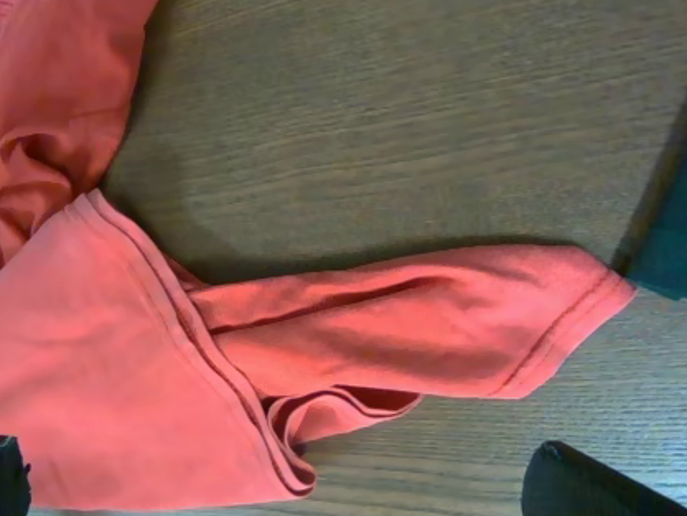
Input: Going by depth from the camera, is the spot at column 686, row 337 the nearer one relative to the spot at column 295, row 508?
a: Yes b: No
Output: a
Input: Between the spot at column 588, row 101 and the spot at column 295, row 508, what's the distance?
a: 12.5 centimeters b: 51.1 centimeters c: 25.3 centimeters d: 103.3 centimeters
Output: c
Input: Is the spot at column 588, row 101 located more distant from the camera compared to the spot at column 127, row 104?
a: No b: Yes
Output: a
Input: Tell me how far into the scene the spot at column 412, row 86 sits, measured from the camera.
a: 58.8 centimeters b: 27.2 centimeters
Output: b
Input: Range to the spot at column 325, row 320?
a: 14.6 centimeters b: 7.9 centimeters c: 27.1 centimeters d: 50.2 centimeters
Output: c
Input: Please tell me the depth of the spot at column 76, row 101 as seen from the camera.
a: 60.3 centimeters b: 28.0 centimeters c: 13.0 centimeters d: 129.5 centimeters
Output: b
